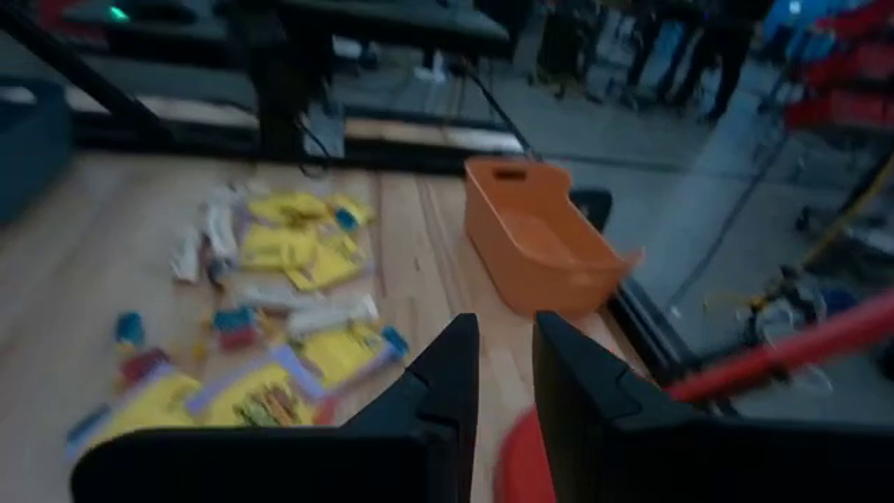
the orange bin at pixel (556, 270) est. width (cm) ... 22
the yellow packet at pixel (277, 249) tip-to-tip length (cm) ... 7
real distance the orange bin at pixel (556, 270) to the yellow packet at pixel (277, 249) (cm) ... 27
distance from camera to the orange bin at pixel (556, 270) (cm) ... 41
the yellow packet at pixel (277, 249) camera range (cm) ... 45
